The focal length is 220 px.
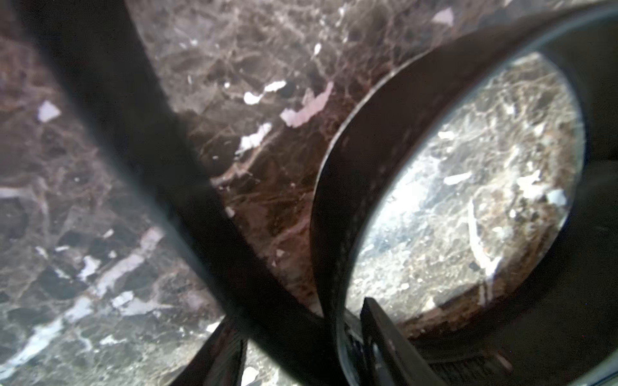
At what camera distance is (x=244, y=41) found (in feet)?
0.221

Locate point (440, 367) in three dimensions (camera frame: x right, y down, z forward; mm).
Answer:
(76, 93, 120)

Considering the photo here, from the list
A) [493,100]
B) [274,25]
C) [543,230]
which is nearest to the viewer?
[274,25]

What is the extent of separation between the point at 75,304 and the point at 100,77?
3.12 inches

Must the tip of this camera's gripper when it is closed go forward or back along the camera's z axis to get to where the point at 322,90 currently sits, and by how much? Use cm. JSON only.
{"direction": "back", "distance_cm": 1.9}

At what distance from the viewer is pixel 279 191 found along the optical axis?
84 millimetres

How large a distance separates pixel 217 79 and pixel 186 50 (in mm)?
11

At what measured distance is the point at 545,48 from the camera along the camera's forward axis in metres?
0.085

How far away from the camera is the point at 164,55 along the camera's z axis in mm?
65

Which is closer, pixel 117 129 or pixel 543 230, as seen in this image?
pixel 117 129

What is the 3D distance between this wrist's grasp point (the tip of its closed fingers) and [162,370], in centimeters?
7.1

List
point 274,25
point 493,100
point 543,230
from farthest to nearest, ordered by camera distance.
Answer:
point 543,230 > point 493,100 > point 274,25

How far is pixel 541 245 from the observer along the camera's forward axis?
0.123 meters

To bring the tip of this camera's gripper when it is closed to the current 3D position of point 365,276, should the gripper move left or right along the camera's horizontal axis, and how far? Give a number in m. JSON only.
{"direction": "right", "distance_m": 0.030}

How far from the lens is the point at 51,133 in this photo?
0.065 m

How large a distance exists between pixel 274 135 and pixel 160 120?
1.43 inches

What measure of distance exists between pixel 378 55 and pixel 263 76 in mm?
41

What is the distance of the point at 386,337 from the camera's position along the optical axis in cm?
7.2

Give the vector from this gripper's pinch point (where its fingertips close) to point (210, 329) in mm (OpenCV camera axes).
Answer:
(-42, 9, 2)

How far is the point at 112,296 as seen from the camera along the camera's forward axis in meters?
0.084

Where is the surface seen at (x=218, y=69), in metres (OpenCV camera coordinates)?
(-0.027, -0.035, 0.068)

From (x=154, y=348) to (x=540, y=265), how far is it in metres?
0.208

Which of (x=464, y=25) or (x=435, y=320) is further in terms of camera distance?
(x=435, y=320)

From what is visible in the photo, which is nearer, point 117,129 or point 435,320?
point 117,129

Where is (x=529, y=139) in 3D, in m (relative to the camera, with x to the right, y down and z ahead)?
(0.103, -0.020, 0.099)

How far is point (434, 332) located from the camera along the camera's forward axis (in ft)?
0.422

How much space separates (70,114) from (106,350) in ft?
0.292
